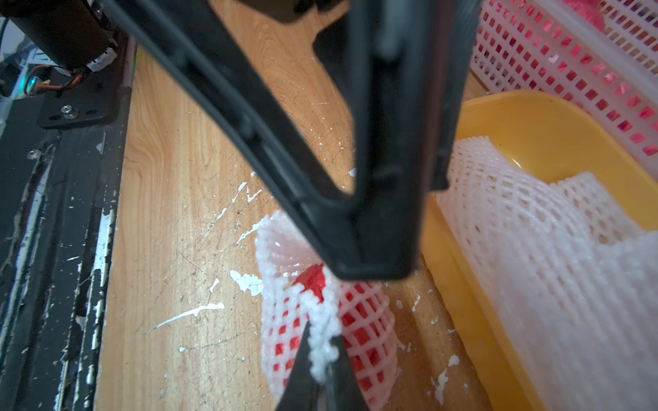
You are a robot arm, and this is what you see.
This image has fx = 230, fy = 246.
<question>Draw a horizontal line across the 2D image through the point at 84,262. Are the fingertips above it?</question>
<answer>No.</answer>
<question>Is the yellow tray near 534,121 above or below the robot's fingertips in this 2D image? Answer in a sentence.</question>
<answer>In the 2D image, the yellow tray near 534,121 is above the robot's fingertips.</answer>
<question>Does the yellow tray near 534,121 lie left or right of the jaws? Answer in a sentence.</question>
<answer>The side of the gripper that the yellow tray near 534,121 is on is the right.</answer>
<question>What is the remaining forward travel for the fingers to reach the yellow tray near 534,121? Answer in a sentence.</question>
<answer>The forward distance from the fingertips along the gripper's axis to the yellow tray near 534,121 is 147 millimeters.</answer>
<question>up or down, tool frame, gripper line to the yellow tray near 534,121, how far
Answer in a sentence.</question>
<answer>Measured in the wrist cam image, the yellow tray near 534,121's vertical distance from the end effector's aim line is 56 millimeters up.</answer>
